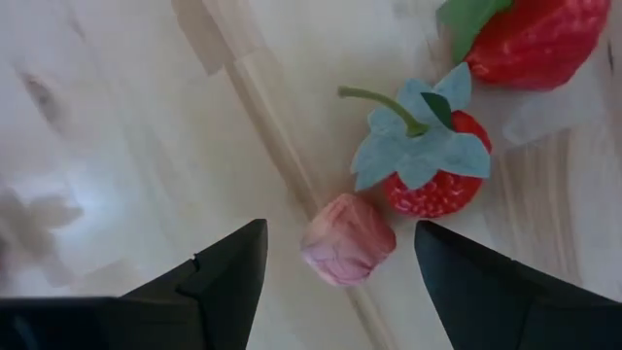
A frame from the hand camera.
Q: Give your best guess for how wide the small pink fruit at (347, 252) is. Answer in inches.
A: 1.1 inches.
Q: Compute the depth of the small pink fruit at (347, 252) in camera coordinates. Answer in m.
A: 0.099 metres.
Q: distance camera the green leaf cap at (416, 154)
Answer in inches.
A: 3.2 inches.
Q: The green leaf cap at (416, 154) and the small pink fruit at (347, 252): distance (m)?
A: 0.038 metres.
